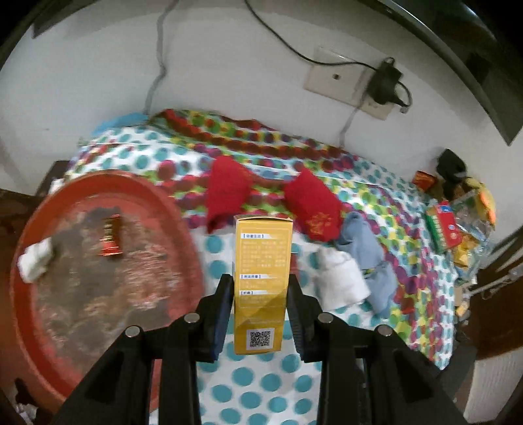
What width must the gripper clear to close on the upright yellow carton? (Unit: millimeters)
About 29 mm.
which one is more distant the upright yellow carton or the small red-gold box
Looks like the small red-gold box.
